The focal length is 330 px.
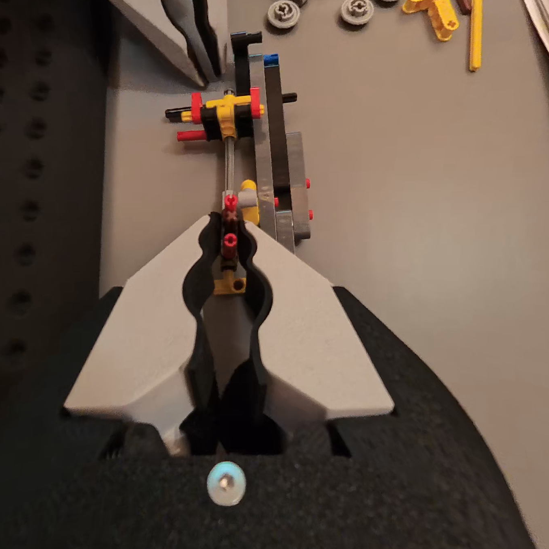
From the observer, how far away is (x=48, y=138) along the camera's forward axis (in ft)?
0.476

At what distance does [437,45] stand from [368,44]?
0.125 feet

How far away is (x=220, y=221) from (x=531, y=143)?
6.70 inches

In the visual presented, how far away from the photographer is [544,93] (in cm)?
19.2

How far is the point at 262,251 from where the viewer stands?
11.1cm

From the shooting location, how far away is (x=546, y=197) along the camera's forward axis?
0.182 metres

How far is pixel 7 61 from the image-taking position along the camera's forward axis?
149 mm

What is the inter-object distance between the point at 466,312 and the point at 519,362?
30 millimetres

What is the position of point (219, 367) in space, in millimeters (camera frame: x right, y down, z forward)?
(-28, 44, 156)

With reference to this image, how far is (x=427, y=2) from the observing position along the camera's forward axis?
0.190 metres

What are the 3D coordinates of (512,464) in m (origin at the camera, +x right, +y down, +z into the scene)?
(0.100, 0.081, 0.161)

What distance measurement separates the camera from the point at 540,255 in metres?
0.177

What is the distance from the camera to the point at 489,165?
18.3cm

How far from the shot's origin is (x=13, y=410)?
0.059 m

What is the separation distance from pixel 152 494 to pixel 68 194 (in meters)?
0.146

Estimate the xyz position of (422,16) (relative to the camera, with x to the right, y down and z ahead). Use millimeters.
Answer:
(83, -150, 195)

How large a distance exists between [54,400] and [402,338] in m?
0.146

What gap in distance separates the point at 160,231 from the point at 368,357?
0.124 metres
